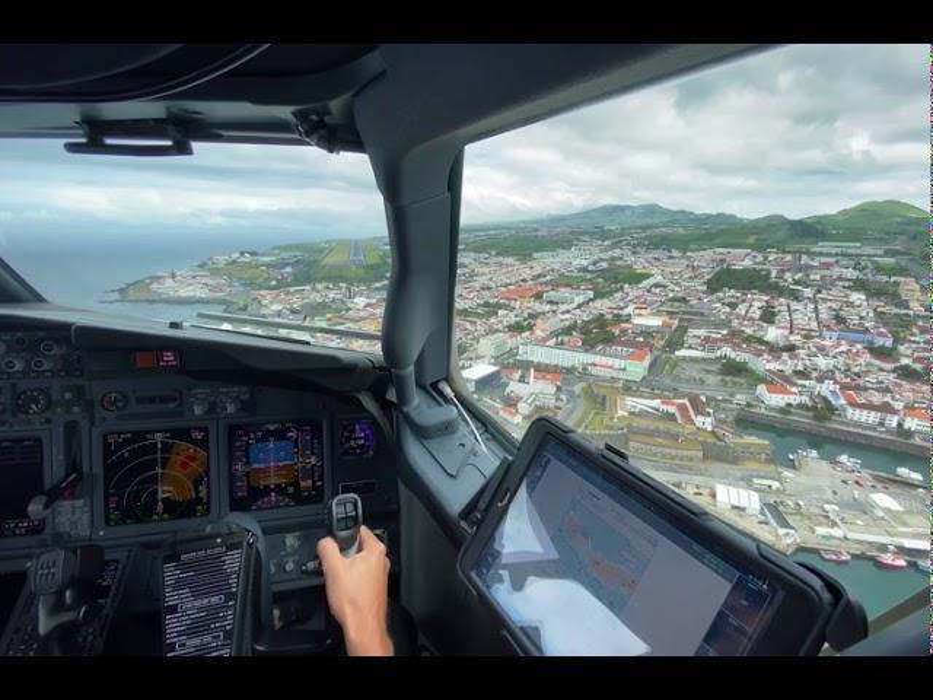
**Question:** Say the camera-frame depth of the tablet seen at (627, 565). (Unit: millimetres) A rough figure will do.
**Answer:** Approx. 399 millimeters

